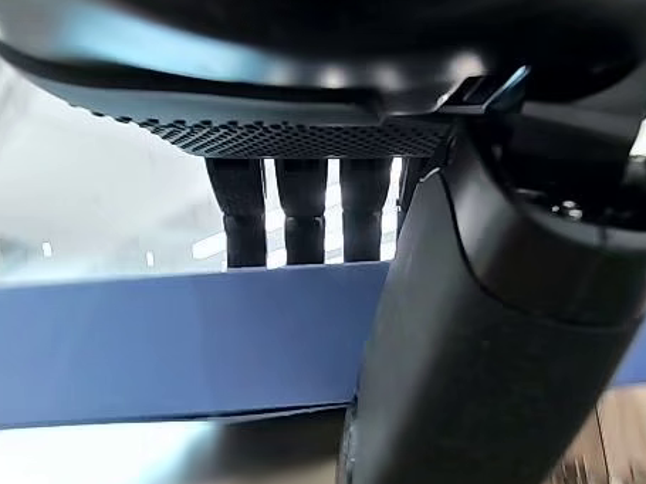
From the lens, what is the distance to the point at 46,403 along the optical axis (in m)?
0.105

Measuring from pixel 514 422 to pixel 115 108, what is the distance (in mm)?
79

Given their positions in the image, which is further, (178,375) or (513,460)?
(178,375)

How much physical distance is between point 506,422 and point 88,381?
94mm

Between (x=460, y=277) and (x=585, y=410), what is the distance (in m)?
0.032

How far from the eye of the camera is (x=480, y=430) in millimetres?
70

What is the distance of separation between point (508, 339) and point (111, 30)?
0.064 meters

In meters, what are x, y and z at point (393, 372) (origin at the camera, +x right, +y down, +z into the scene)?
(0.013, 0.023, 0.075)

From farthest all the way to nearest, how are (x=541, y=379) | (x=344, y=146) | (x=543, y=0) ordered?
(x=344, y=146), (x=541, y=379), (x=543, y=0)

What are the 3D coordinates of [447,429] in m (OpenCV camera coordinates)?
(0.021, 0.032, 0.072)

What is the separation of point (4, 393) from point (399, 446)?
0.310 feet

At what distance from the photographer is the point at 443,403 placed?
0.226 ft

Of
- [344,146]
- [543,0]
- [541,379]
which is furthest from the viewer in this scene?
[344,146]

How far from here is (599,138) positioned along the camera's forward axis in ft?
0.179

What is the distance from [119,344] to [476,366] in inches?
3.34

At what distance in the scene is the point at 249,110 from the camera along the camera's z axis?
0.062 m

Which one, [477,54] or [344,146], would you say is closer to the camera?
[477,54]

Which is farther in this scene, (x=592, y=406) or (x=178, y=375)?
(x=178, y=375)

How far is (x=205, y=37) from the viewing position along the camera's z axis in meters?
0.049

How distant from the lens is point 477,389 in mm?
66

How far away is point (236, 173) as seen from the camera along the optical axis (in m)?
0.123

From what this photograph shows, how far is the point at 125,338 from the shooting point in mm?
107

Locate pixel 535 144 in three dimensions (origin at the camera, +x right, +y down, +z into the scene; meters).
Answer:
(0.028, -0.013, 0.056)
